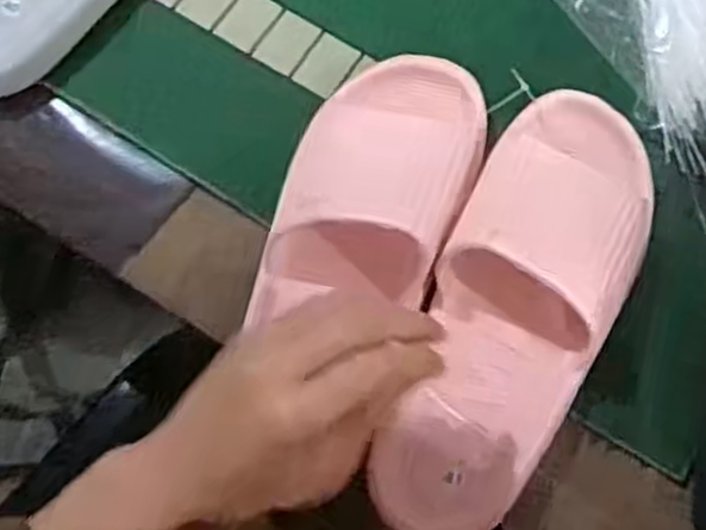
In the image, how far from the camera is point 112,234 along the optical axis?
21.56 inches

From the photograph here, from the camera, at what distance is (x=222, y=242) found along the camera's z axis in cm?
53.7

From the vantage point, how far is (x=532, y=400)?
47.3cm

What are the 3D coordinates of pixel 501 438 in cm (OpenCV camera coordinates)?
(8.2, 9.3, 47.4)

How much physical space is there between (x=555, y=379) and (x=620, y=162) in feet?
0.430

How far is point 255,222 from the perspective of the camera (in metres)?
0.540

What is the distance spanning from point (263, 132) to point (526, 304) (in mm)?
198

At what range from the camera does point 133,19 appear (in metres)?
0.570

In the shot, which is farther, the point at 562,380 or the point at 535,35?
the point at 535,35

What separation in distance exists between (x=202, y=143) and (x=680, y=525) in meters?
0.356

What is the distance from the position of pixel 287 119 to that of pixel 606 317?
233 millimetres

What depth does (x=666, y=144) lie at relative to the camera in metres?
0.491

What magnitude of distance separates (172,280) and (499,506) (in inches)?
8.90

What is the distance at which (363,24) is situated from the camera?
555mm

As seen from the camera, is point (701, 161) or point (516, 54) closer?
point (701, 161)

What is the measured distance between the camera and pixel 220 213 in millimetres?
543

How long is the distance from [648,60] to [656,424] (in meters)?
0.219

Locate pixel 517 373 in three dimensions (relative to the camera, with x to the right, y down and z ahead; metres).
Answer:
(0.092, 0.059, 0.478)

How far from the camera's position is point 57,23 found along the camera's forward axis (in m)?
0.568

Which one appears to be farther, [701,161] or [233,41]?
[233,41]

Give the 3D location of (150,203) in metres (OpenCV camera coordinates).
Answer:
(-0.120, -0.041, 0.549)
